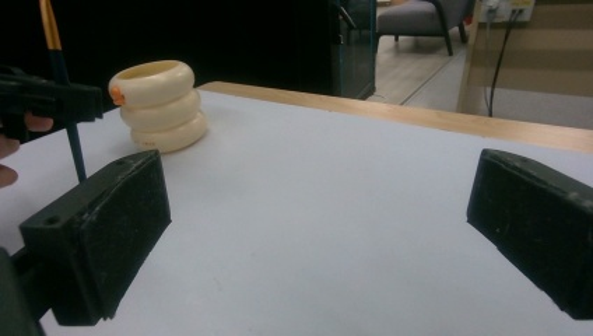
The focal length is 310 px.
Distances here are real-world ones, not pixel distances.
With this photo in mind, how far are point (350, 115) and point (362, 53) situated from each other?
5.412 ft

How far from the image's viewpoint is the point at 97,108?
0.217 metres

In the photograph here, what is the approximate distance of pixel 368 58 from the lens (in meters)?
2.006

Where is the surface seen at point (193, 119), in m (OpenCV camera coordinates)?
(-0.136, -0.064, 0.405)

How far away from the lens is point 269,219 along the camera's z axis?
0.271 metres

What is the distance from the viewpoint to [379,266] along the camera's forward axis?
8.46 inches

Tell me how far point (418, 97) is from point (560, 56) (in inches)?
43.91

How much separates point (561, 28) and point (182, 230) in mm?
1503

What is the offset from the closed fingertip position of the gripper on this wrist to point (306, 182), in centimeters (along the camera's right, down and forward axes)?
(0.2, 0.9, 19.7)

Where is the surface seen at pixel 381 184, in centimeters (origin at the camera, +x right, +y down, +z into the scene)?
(8.2, 1.6, 29.3)

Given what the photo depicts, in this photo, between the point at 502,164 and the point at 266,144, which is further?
the point at 266,144

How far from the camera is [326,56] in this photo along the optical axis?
154.8cm

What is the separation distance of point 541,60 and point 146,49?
1.493 metres

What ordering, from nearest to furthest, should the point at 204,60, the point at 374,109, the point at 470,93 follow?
the point at 374,109 → the point at 204,60 → the point at 470,93

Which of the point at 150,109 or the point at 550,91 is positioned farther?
the point at 550,91

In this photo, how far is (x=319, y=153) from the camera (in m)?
0.355

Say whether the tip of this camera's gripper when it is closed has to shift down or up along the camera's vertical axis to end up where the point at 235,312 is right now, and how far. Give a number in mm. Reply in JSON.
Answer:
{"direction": "down", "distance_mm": 89}

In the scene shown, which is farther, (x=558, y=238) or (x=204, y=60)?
(x=204, y=60)

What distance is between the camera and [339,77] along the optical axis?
1.695m

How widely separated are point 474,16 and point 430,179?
52.83 inches

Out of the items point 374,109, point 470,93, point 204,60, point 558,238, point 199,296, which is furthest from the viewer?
point 470,93

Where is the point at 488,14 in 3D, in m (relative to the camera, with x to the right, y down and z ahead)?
(0.789, -0.625, 1.233)

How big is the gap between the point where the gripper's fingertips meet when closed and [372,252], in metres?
0.136

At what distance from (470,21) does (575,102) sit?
2168 millimetres

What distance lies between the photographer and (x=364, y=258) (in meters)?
0.222

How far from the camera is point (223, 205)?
29.6cm

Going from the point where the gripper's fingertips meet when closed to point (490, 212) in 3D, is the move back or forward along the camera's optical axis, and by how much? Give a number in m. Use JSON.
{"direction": "back", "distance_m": 0.036}
